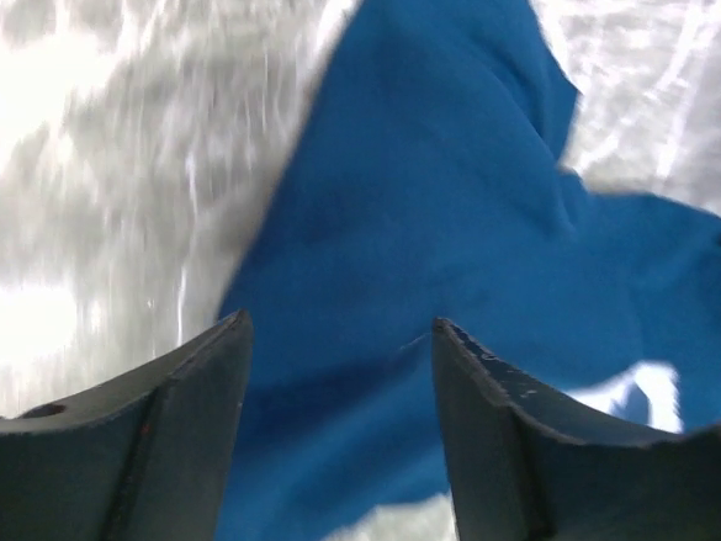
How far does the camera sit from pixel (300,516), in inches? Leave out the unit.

10.4

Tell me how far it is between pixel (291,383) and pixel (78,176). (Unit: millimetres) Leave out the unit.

129

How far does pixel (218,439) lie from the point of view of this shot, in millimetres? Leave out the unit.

116

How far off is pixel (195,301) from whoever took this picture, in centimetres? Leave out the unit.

21.2

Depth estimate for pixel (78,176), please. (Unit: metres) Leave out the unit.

0.179

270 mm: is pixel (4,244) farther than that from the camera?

no

